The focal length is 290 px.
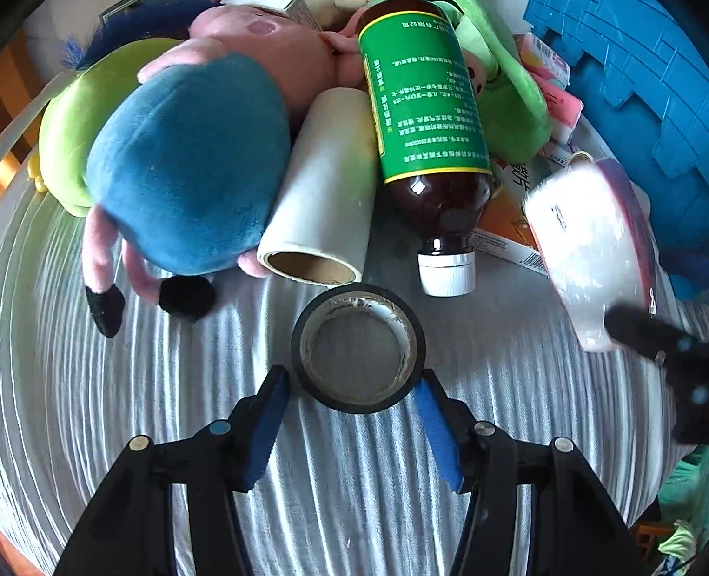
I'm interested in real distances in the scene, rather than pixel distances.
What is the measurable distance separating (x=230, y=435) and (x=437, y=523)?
106 mm

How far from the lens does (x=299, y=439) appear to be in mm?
117

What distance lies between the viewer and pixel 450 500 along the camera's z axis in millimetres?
103

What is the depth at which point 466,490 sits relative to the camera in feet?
0.188

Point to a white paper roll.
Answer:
[324,190]

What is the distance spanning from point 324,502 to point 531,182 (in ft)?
0.845

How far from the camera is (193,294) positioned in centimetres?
15.4

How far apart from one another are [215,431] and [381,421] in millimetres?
78

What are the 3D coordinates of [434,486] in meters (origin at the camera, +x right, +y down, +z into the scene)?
(0.038, 0.093, 0.107)

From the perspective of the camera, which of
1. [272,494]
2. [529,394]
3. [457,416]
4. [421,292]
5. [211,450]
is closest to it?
[211,450]

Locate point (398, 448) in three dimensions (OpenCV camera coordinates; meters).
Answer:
(0.020, 0.073, 0.115)

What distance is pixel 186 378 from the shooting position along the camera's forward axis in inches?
5.35

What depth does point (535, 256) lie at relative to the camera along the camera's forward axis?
0.534 feet

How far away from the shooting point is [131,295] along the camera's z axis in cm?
15.5

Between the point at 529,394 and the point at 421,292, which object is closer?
the point at 529,394

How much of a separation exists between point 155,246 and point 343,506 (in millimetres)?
157

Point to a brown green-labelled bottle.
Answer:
(424, 121)

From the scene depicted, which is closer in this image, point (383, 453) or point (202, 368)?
point (383, 453)

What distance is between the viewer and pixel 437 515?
98mm

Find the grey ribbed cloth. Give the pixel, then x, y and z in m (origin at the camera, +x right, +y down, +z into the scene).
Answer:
(117,381), at (-0.154, 0.059, 0.131)
